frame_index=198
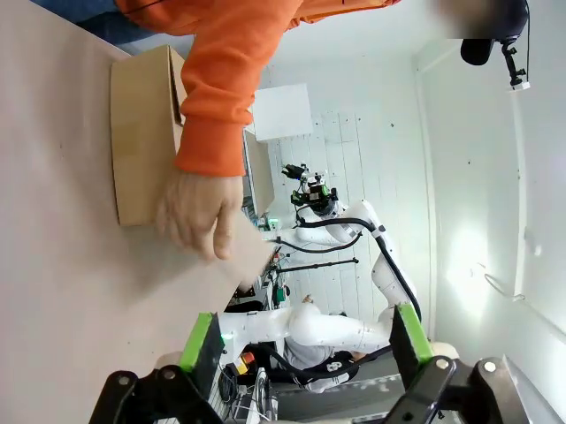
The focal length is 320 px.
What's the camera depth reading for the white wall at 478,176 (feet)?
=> It's 7.2 feet away.
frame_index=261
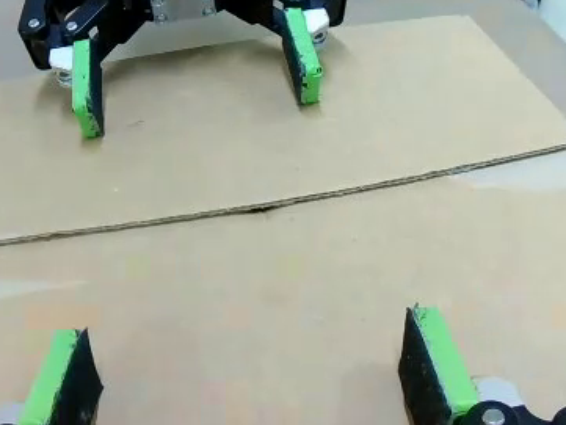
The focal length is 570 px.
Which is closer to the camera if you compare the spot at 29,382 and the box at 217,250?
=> Should be the spot at 29,382.
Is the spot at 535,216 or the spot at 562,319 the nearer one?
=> Pretty sure it's the spot at 562,319.
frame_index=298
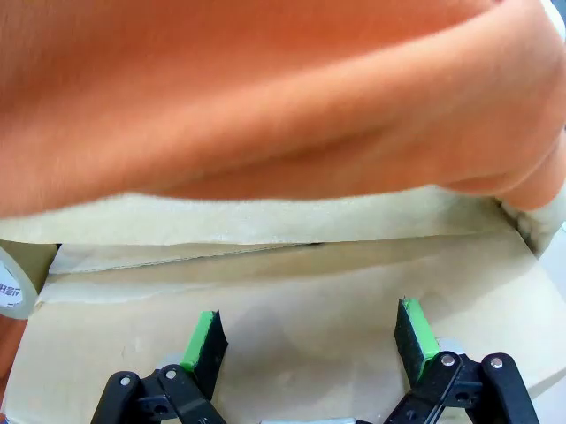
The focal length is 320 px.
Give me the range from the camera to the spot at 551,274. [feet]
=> It's 0.8 feet away.
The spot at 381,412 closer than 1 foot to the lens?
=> Yes
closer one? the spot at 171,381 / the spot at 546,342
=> The spot at 171,381 is in front.
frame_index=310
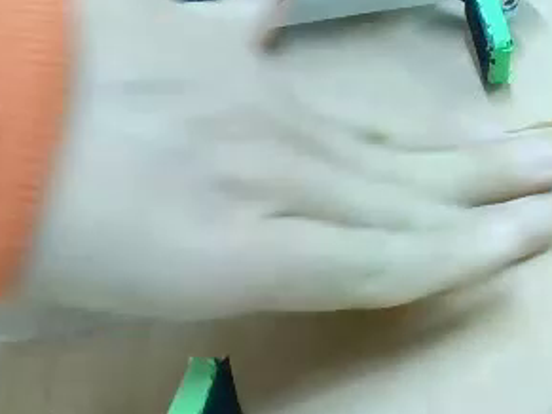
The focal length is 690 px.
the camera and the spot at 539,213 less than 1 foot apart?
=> Yes
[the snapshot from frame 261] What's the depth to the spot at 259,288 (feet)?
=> It's roughly 0.5 feet from the lens.
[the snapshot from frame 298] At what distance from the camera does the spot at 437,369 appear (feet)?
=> Looks like 0.3 feet.
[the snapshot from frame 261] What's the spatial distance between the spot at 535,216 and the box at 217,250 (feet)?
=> That's roughly 0.3 feet.
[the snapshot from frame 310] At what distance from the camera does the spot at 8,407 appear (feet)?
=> Estimated at 0.5 feet.
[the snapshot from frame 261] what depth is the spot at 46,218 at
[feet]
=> Looks like 0.6 feet.
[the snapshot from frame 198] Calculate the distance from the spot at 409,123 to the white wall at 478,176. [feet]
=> Close to 3.6 feet.
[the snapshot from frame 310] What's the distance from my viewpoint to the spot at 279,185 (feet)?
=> Approximately 0.5 feet.
